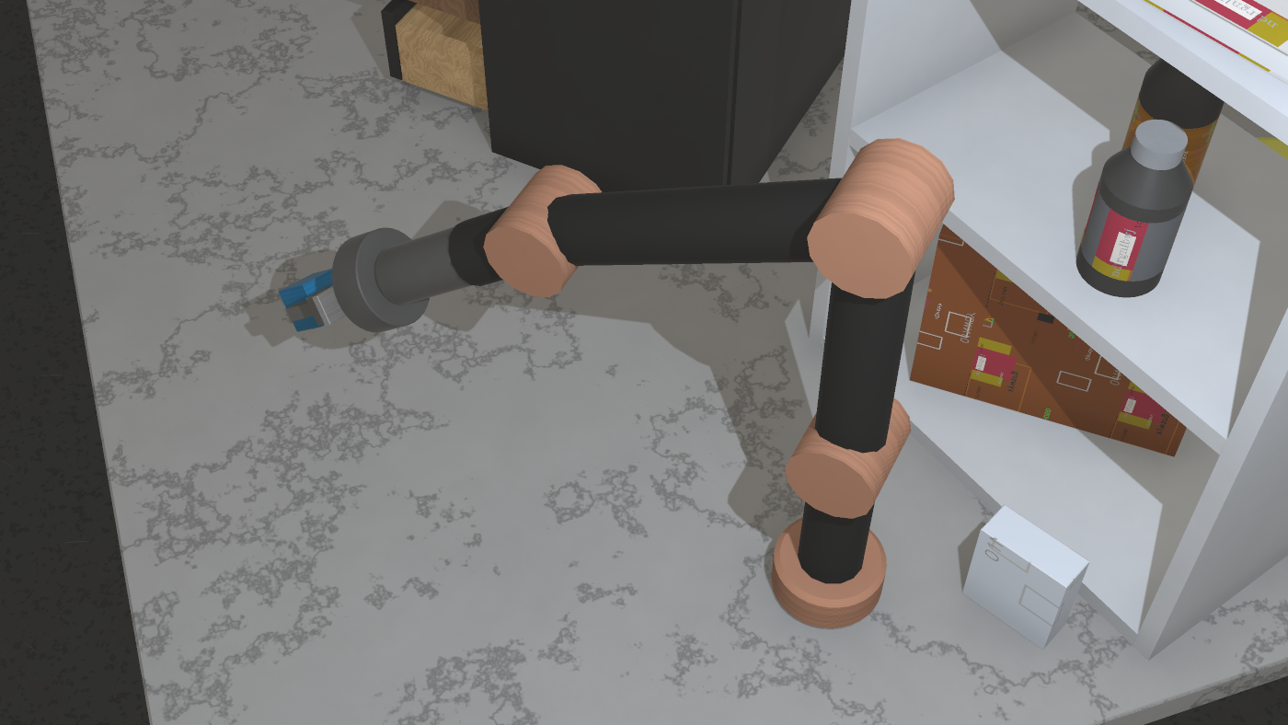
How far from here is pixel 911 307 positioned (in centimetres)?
131.3

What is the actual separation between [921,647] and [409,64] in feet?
2.299

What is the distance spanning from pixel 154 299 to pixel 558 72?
38.0cm

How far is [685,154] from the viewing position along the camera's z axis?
1.336 m

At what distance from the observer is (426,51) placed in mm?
1441

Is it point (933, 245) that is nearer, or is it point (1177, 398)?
point (1177, 398)

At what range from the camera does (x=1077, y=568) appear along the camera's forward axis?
1075 mm

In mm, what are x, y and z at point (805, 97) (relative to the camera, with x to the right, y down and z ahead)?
(145, -239, 1465)

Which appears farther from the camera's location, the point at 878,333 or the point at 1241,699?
the point at 1241,699

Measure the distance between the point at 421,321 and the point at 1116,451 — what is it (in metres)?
0.552

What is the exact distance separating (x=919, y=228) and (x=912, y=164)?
38 mm

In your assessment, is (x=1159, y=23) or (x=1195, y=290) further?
(x=1195, y=290)

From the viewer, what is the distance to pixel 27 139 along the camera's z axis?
7.856 ft

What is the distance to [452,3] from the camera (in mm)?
1383

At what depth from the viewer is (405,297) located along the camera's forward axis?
1145mm

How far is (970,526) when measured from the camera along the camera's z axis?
1194 millimetres

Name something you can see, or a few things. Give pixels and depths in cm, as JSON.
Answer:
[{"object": "bottle", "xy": [1136, 212], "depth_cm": 97.0}]

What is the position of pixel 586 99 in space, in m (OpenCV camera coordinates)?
(-0.047, -0.217, 1.346)
